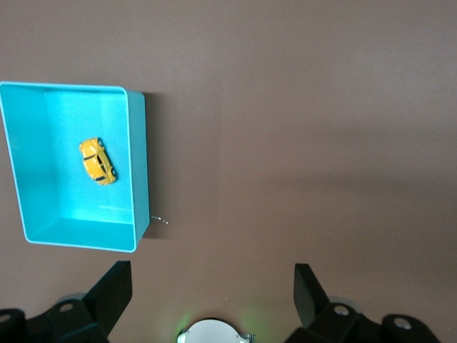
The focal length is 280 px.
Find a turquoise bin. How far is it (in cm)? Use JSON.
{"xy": [67, 210], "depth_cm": 66.5}
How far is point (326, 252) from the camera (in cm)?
63.1
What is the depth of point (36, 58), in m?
0.564
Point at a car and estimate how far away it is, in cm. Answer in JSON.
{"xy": [101, 171], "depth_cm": 58.8}
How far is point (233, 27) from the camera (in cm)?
51.6
